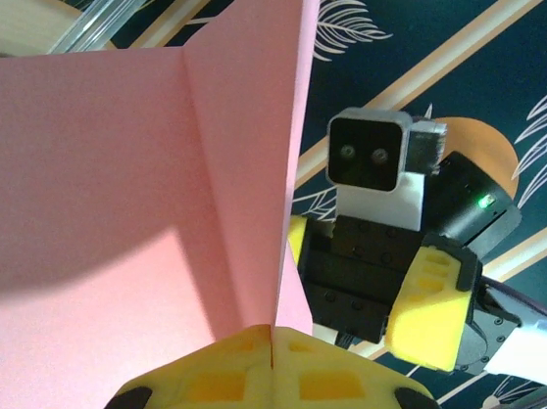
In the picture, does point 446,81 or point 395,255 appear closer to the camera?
point 395,255

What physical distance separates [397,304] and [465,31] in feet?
2.053

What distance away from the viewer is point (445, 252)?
18.7 cm

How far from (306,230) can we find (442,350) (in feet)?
0.311

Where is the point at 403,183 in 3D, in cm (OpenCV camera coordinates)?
(7.1, -1.2, 21.5)

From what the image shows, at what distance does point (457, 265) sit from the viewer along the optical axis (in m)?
0.175

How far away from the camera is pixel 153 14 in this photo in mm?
688

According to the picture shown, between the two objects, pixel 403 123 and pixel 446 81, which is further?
pixel 446 81

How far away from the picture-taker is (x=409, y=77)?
2.144 ft

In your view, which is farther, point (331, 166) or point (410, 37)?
point (410, 37)

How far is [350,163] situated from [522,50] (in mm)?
575

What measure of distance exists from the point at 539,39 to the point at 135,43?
674mm

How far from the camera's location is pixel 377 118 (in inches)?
8.17

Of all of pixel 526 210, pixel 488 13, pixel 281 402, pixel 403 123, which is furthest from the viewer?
pixel 526 210

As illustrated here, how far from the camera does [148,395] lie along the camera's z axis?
6.1 cm

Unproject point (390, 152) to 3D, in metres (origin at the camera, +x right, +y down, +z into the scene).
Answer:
(0.062, -0.028, 0.208)

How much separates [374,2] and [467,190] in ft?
1.604

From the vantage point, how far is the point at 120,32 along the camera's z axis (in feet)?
2.294

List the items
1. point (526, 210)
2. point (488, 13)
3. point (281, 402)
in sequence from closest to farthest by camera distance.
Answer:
point (281, 402) → point (488, 13) → point (526, 210)

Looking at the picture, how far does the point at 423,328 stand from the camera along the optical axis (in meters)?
0.151

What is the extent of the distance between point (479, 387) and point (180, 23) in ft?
2.760

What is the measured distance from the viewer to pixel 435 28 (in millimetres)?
632

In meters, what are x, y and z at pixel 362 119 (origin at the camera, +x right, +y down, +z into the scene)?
(0.048, -0.046, 0.210)
